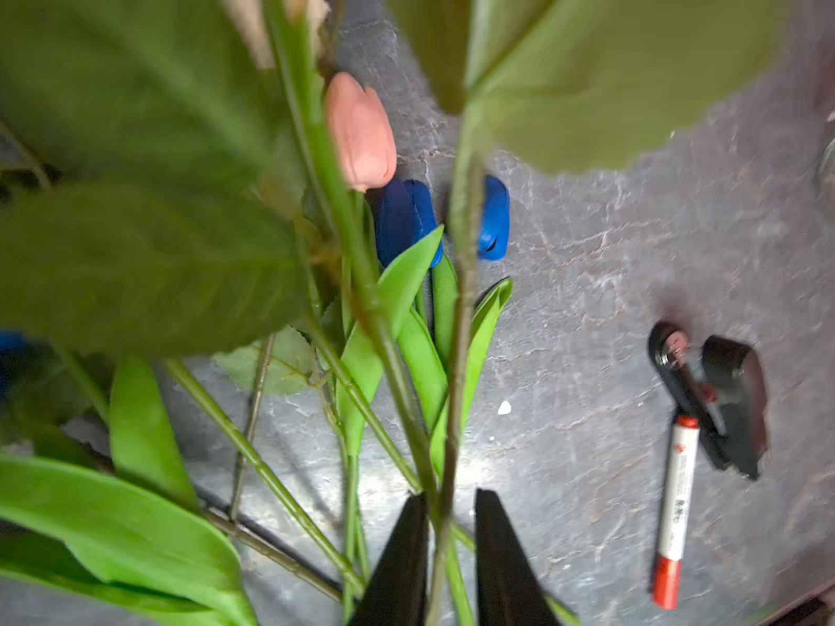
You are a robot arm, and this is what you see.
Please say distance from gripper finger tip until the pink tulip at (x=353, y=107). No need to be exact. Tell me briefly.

Straight-line range from the fingertips to the pink tulip at (x=353, y=107): 151 millimetres.

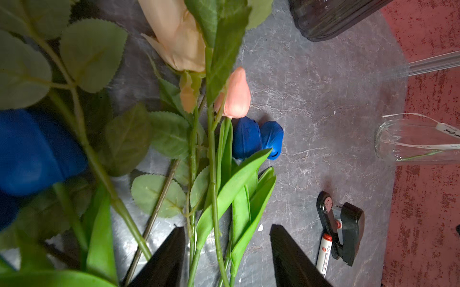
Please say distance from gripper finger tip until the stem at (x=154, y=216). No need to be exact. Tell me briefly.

Straight-line range from the fingertips to the stem at (x=154, y=216): 81 millimetres.

